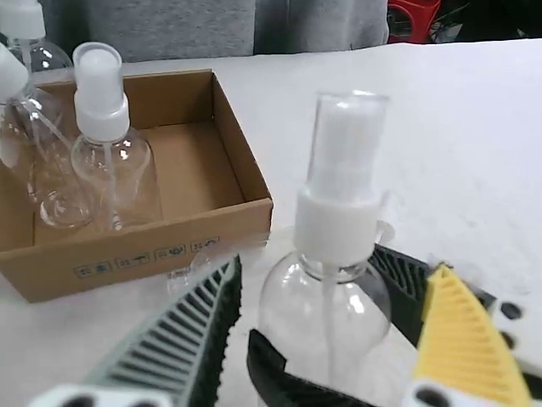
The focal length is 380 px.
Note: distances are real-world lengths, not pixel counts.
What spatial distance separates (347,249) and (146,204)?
15.6cm

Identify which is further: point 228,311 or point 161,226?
point 161,226

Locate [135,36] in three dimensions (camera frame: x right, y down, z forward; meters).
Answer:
(-0.135, -0.166, 0.384)

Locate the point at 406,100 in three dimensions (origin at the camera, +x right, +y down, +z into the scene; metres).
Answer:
(0.152, -0.116, 0.433)

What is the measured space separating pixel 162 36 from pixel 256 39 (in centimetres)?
12.6

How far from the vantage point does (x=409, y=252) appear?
0.963ft

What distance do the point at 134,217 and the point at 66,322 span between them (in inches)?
2.89

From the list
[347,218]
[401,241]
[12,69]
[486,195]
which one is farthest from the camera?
[486,195]

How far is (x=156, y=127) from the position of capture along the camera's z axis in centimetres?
34.5

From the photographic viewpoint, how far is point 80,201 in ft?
0.888

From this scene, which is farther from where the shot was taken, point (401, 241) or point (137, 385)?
point (401, 241)

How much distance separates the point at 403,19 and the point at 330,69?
133.5cm

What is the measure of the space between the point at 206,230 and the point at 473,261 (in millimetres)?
206

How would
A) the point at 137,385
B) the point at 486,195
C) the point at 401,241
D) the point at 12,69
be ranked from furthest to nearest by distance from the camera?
the point at 486,195 > the point at 401,241 > the point at 12,69 > the point at 137,385

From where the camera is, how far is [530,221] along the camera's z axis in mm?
331

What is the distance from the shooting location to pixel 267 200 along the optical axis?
9.39 inches

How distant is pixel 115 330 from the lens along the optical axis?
22.9cm

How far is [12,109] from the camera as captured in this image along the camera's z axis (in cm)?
20.0

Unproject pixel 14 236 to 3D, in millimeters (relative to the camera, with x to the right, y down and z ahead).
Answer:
(-162, 21, 242)

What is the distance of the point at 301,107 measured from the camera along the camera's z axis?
0.399 meters

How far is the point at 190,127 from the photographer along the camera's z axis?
1.156 feet
